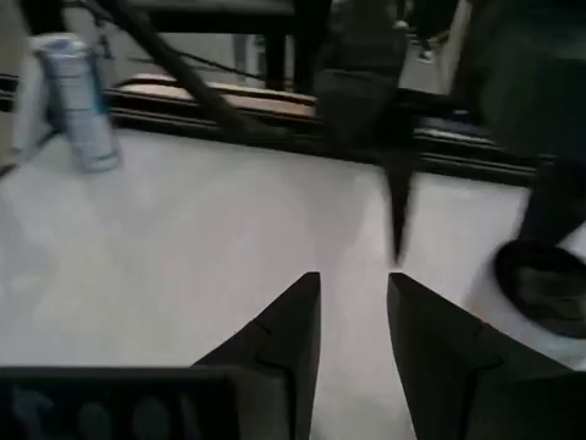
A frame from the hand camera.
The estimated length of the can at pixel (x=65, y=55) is 141 mm.
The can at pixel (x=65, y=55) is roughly 52 mm across.
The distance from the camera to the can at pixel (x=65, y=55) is 376 mm.
